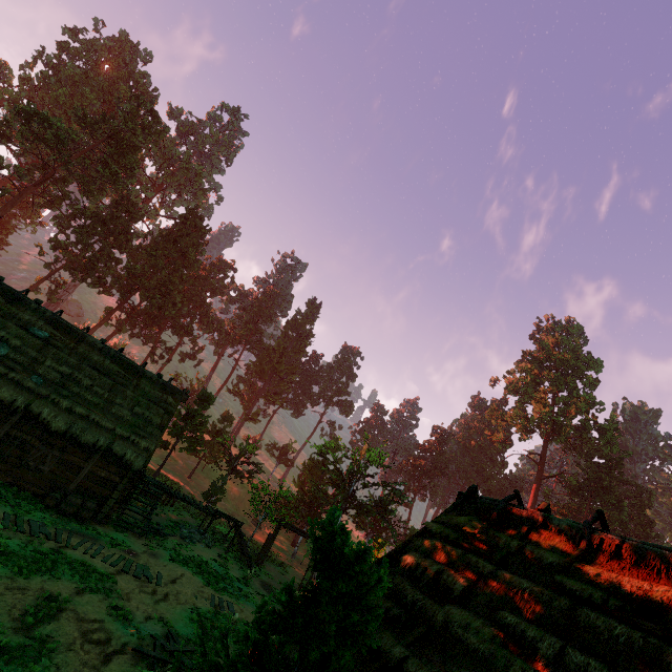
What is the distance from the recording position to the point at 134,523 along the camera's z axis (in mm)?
19969

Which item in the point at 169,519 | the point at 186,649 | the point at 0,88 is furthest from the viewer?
the point at 0,88

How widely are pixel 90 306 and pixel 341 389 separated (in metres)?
62.1

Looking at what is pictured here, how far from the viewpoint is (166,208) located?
6575 cm

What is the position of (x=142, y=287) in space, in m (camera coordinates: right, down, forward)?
(-24.97, -6.29, 43.31)

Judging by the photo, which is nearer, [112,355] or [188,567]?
[188,567]

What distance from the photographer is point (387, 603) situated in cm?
653

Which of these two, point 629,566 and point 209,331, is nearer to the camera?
point 629,566

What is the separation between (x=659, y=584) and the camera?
19.6 feet

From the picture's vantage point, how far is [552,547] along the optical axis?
7.42 m

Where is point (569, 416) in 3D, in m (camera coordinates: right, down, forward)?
(33.83, 11.63, 48.66)

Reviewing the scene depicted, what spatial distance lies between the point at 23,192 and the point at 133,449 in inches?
1418

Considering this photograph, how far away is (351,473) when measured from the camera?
117ft

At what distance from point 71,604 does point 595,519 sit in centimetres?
1476

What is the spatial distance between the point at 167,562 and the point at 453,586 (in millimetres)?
15640

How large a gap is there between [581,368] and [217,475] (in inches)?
2345

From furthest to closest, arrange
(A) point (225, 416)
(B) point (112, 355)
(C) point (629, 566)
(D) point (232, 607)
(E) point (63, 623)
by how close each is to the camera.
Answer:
(A) point (225, 416) > (B) point (112, 355) > (D) point (232, 607) > (E) point (63, 623) > (C) point (629, 566)

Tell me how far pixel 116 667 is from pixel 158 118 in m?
56.4

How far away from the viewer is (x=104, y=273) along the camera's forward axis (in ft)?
138

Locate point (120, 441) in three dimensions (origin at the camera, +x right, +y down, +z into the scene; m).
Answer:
(-11.64, 5.69, 18.12)

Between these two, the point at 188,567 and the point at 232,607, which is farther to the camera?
the point at 188,567

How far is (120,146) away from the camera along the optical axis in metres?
42.3

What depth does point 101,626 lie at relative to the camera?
9961 mm
